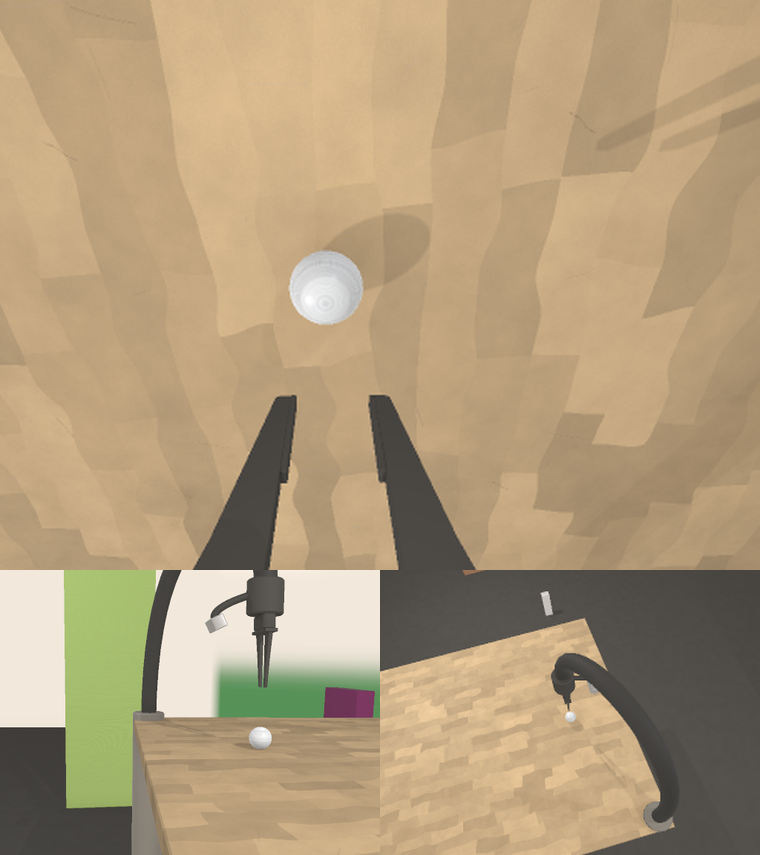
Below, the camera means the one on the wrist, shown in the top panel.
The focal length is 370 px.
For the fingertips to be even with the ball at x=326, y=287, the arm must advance 3.0 in.
